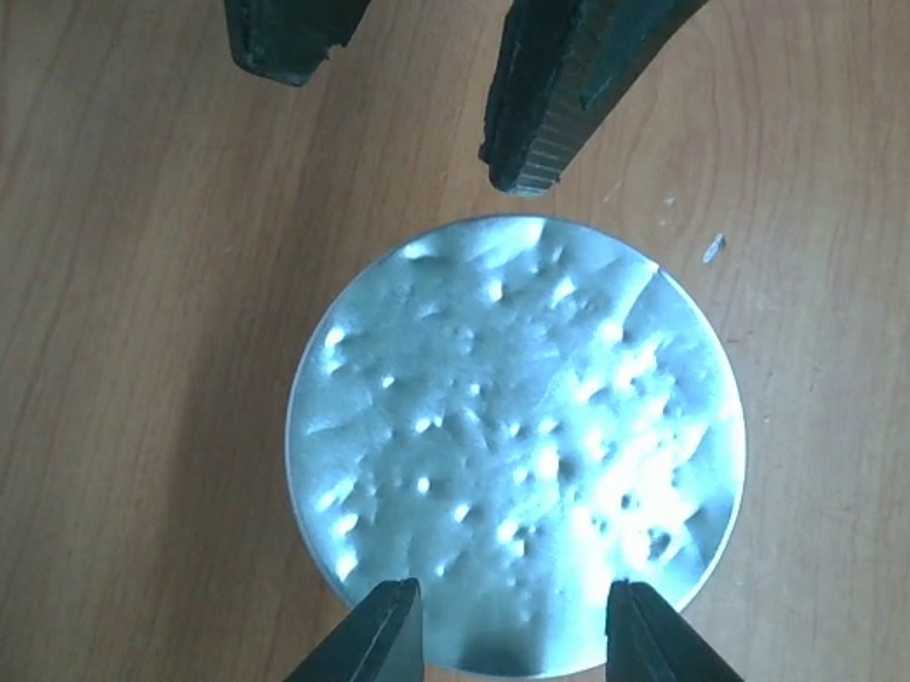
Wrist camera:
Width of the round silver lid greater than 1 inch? yes
